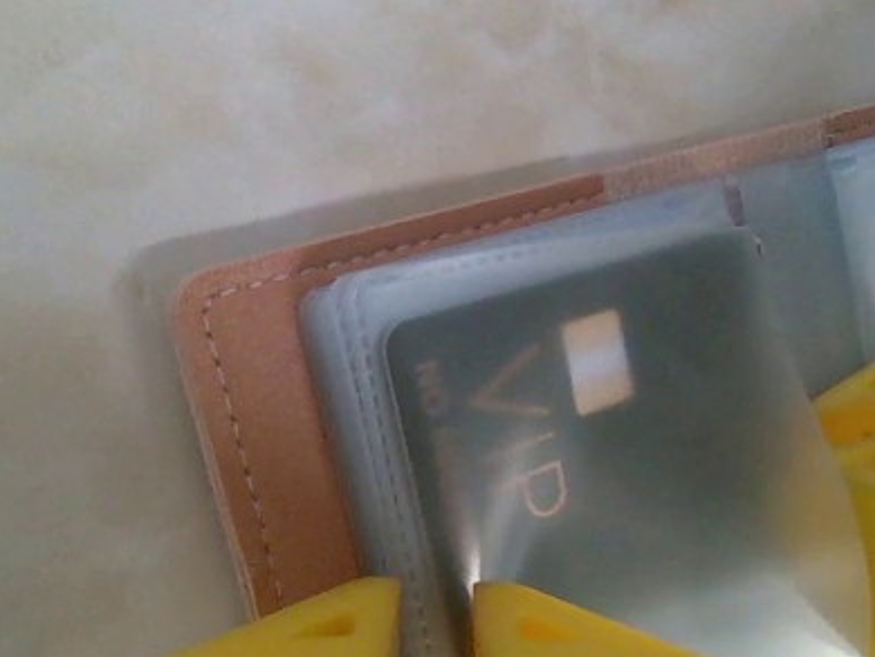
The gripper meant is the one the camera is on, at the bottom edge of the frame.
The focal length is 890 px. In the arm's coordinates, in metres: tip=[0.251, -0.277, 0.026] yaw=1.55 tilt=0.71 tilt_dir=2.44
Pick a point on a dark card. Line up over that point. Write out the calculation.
Dark card: pixel (624, 456)
Going straight down, the gripper lands at: (425, 621)
Offset right in the image ≈ 0.024 m
Offset up in the image ≈ 0.017 m
Image right, in the arm's axes = (cos(yaw), sin(yaw)) = (cos(1.55), sin(1.55)) = (0.021, 1.000)
Image up, in the arm's axes = (-sin(yaw), cos(yaw)) = (-1.000, 0.021)
Move = offset right * image right + offset up * image up = 0.024 * (0.021, 1.000) + 0.017 * (-1.000, 0.021) = (-0.016, 0.024) m
Target = tip + move = (0.251, -0.277) + (-0.016, 0.024) = (0.235, -0.253) m
Distance to move = sqrt((-0.016)^2 + 0.024^2) = 0.029 m
Already lined up (within 0.02 m)? 0.029 >= 0.02, so no
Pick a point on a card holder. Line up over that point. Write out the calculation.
Card holder: pixel (254, 431)
Going straight down, the gripper lands at: (425, 621)
Offset right in the image ≈ -0.017 m
Offset up in the image ≈ 0.021 m
Image right, in the arm's axes = (cos(yaw), sin(yaw)) = (cos(1.55), sin(1.55)) = (0.021, 1.000)
Image up, in the arm's axes = (-sin(yaw), cos(yaw)) = (-1.000, 0.021)
Move = offset right * image right + offset up * image up = -0.017 * (0.021, 1.000) + 0.021 * (-1.000, 0.021) = (-0.021, -0.017) m
Target = tip + move = (0.251, -0.277) + (-0.021, -0.017) = (0.230, -0.294) m
Distance to move = sqrt((-0.021)^2 + (-0.017)^2) = 0.027 m
Already lined up (within 0.02 m)? 0.027 >= 0.02, so no
